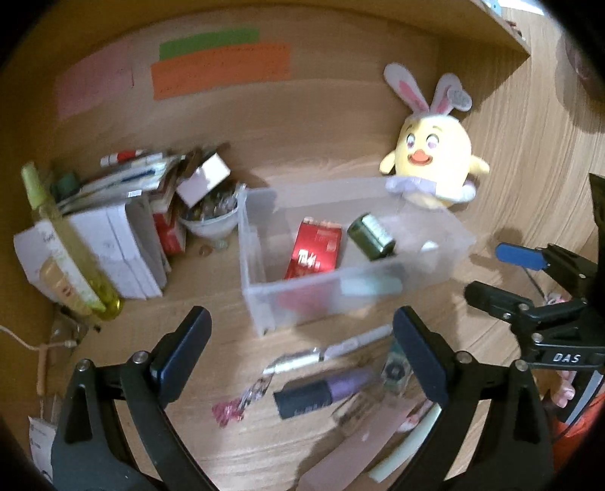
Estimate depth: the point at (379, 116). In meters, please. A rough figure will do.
Roughly 0.37 meters.

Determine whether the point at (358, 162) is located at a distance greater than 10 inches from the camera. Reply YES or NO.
YES

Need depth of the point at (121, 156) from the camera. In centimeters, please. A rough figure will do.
Somewhere near 25 centimeters.

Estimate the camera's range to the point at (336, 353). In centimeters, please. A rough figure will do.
Roughly 20 centimeters.

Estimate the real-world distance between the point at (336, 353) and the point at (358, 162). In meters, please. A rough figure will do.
Just about 0.35 meters.

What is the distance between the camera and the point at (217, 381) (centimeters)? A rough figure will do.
Its depth is about 18 centimeters.

